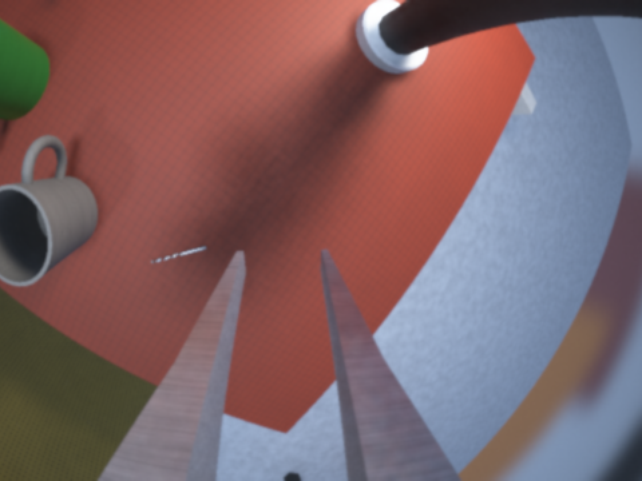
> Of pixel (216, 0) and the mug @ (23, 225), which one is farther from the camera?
Pixel (216, 0), by depth.
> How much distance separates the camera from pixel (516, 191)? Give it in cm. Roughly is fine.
Looks like 185 centimeters.
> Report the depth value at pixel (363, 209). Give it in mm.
Approximately 342 millimeters.
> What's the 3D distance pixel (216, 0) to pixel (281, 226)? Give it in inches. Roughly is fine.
About 10 inches.
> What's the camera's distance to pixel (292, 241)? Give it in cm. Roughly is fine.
32 centimeters from the camera.
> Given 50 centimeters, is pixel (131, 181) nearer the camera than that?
yes
